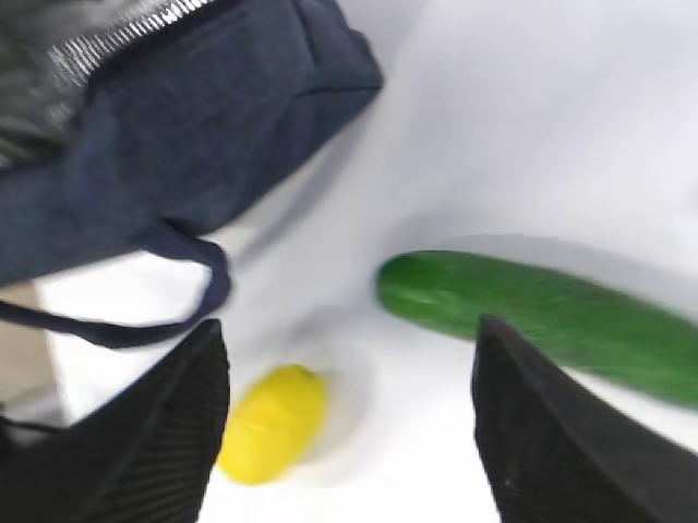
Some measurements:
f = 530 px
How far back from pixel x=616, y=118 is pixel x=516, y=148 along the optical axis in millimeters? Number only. 38
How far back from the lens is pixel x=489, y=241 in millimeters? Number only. 283
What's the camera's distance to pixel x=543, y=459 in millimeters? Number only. 81
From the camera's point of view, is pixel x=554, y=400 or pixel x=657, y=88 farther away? pixel x=657, y=88
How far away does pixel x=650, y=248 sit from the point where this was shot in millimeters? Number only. 221
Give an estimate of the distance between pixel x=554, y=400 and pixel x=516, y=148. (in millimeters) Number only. 213
